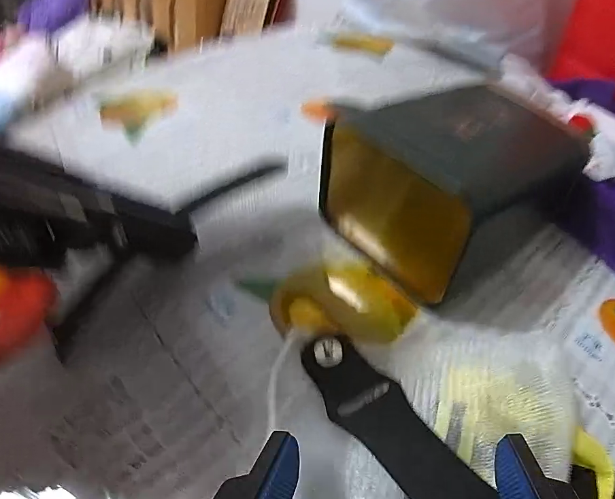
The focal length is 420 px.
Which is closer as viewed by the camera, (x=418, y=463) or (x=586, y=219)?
(x=418, y=463)

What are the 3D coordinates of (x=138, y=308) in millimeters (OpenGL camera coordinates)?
(-76, -22, -175)

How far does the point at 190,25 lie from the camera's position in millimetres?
828

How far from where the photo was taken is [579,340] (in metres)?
0.17

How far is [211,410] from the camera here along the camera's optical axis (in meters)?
0.14

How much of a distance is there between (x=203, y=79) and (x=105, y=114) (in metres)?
0.09

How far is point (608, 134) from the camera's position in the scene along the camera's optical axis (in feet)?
0.83

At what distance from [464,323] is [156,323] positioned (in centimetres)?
13.4

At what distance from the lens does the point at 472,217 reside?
13.5 cm

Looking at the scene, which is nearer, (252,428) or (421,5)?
(252,428)

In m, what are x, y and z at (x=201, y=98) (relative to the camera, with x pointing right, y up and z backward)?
(-0.089, 0.123, -0.319)

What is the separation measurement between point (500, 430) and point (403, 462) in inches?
1.37

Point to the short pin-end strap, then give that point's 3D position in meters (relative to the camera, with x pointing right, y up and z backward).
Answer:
(389,436), at (0.025, -0.060, -0.123)

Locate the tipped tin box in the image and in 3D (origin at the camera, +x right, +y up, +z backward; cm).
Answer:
[443, 178], at (4.7, 2.6, -14.1)

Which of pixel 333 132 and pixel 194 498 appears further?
pixel 333 132

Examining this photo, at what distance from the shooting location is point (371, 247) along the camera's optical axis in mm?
190

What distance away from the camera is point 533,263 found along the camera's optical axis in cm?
19.9

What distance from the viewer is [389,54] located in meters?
0.40

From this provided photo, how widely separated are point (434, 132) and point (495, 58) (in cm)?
30.0
